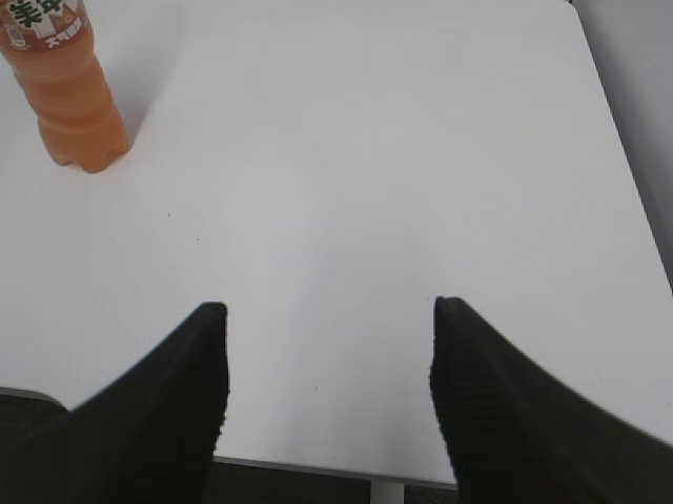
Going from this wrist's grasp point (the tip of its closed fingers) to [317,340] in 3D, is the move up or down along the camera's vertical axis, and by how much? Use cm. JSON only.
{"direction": "down", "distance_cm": 4.8}

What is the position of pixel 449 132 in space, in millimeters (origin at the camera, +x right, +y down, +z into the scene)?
(105, -95, 490)

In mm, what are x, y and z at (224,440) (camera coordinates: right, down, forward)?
(-68, 124, 310)

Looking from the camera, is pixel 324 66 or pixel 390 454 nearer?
pixel 390 454

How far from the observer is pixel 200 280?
0.372 meters

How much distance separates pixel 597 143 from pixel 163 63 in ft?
1.411

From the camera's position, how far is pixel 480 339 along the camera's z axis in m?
0.097

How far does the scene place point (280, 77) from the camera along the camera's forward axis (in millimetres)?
518

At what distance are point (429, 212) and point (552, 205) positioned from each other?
0.361ft

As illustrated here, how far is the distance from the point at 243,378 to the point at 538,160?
1.076 ft

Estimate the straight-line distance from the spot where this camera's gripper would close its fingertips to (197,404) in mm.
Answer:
37

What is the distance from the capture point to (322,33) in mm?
569

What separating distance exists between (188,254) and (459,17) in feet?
1.431

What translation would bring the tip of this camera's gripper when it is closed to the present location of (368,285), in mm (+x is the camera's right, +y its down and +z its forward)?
(23, 13, 261)

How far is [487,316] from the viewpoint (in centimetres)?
37.6

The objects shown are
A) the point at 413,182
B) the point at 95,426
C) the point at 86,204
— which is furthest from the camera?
the point at 413,182

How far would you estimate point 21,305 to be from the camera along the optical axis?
349 millimetres

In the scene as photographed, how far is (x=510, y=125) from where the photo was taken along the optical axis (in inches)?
19.86

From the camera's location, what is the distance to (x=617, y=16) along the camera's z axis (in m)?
0.606

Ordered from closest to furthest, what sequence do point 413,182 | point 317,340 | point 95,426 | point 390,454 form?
point 95,426
point 390,454
point 317,340
point 413,182

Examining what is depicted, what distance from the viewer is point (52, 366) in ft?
1.070

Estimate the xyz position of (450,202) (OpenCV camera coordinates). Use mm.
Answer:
(95, -26, 438)

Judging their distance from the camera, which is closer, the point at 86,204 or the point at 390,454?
the point at 390,454

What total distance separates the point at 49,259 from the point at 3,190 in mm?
82

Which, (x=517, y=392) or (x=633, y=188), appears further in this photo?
(x=633, y=188)

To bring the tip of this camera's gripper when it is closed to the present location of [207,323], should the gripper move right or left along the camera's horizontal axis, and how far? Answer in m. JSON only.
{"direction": "left", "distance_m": 0.025}

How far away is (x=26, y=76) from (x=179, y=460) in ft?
1.139
